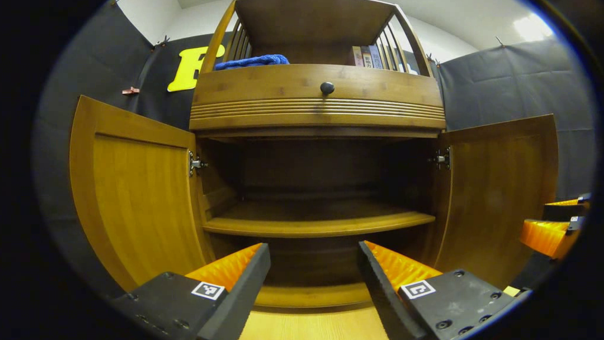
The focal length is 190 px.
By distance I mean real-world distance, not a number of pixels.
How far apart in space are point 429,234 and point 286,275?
0.50 m

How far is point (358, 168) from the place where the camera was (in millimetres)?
736

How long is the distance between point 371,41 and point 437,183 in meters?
0.78

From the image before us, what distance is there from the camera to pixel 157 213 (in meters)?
0.22

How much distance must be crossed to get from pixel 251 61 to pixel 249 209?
48.1cm

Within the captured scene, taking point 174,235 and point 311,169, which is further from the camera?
point 311,169

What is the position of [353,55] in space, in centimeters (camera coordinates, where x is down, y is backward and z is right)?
(-51.2, -60.1, 19.8)

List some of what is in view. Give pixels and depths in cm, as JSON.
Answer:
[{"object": "wooden shoe cabinet", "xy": [319, 118], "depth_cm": 34.4}, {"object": "blue cloth", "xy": [251, 61], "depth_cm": 38.6}, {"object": "dark knob", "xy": [327, 87], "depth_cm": 32.5}]

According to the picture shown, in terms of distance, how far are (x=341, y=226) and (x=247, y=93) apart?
1.234 feet

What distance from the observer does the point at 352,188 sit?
2.422ft

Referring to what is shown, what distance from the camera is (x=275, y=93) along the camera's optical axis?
0.34 meters

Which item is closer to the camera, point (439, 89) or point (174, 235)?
point (174, 235)

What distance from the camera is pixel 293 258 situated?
28.59 inches

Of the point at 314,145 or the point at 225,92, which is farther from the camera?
the point at 314,145

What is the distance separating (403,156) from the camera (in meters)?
0.54

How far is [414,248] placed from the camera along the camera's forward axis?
43.5 centimetres

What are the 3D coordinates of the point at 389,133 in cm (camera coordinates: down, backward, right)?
(-8.4, -35.2, 18.0)

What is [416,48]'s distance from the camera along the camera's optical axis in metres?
0.35
